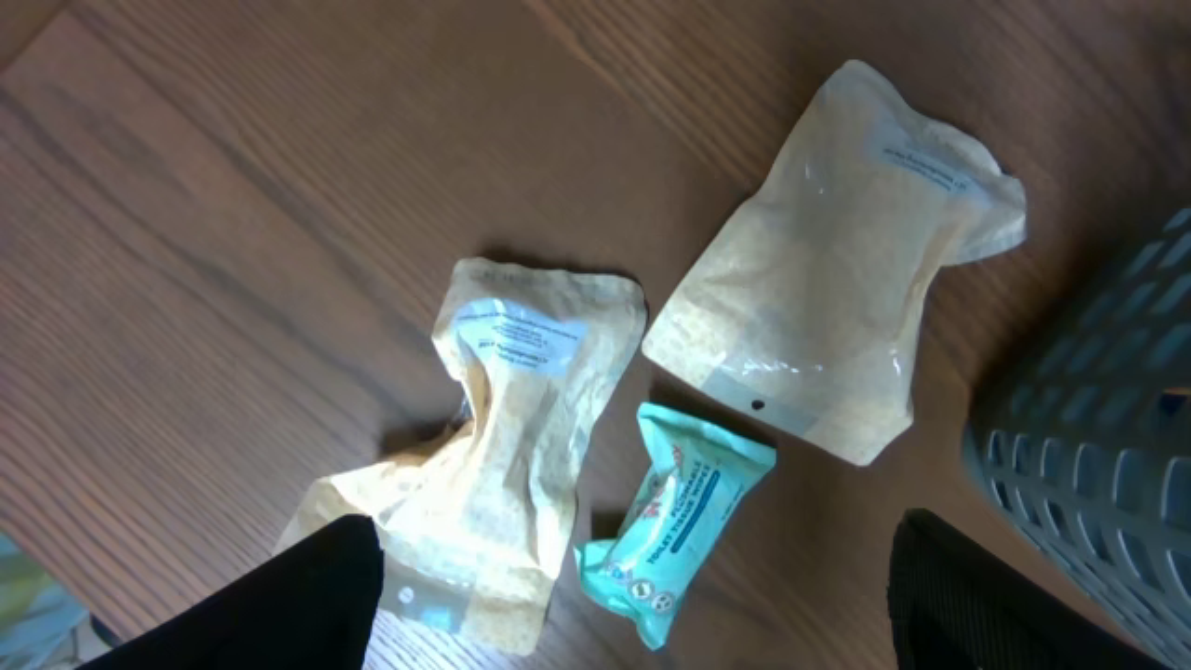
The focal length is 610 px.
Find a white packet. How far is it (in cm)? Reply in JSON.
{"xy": [886, 201], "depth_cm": 32.6}
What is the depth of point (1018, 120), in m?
0.38
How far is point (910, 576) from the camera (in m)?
0.09
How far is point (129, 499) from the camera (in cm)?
36.5
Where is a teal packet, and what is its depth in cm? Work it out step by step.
Pixel: (639, 568)
Edge pixels: (602, 606), (713, 425)
Size in the image = sqrt((713 - 602)^2 + (606 - 425)^2) = 212 px
True size: about 11.9 cm
Distance from the camera = focal length * true size / size in the image = 610 * 11.9 / 212 = 34.2 cm
